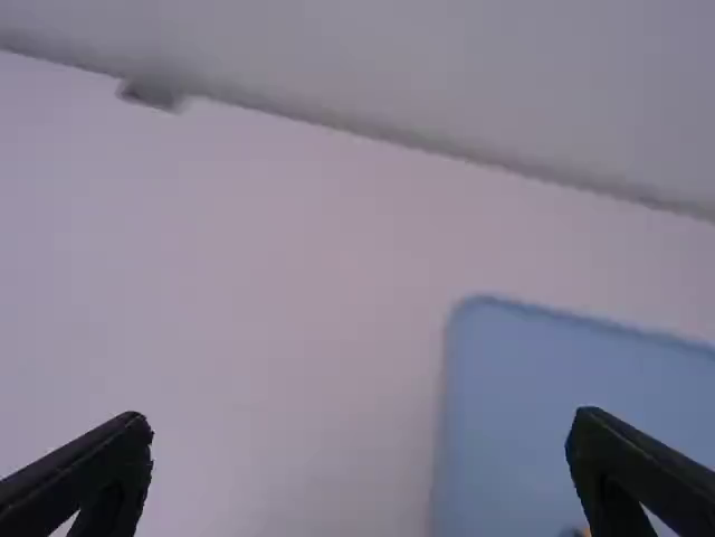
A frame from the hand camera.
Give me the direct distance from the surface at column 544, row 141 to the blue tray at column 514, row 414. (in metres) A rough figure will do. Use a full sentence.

The segment joining the surface at column 544, row 141 and the blue tray at column 514, row 414 has a length of 0.29 m.

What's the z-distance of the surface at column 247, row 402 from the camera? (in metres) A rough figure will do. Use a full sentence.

The z-distance from the camera to the surface at column 247, row 402 is 0.33 m.

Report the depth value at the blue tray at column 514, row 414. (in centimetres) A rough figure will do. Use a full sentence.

In this image, the depth of the blue tray at column 514, row 414 is roughly 35 cm.

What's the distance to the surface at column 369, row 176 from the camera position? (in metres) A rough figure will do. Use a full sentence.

In this image, the depth of the surface at column 369, row 176 is roughly 0.46 m.

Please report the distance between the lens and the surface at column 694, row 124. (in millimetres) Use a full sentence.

Relative to the camera, the surface at column 694, row 124 sits at a depth of 423 mm.

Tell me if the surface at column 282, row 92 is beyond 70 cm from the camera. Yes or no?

No.

